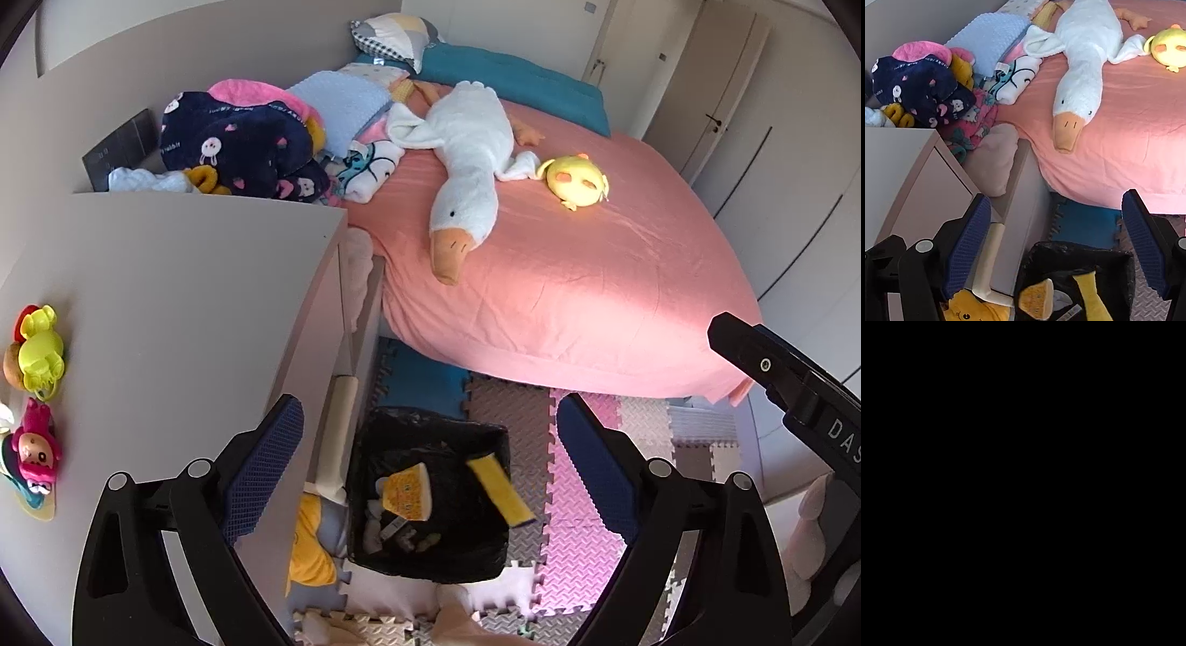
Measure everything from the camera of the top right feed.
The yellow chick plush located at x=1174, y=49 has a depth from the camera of 67.8 cm.
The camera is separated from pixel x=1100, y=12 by 81.8 cm.
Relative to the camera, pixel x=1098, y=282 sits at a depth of 78.2 cm.
